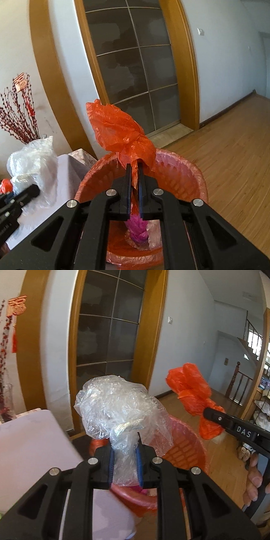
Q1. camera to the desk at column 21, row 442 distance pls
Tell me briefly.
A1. 201 mm from the camera.

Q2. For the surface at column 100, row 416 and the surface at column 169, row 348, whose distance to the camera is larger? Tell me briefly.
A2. The surface at column 169, row 348 sits farther back.

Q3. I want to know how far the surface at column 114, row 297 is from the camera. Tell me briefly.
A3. The surface at column 114, row 297 sits about 960 mm away.

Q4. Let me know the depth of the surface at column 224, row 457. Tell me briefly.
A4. Roughly 1134 mm from the viewpoint.

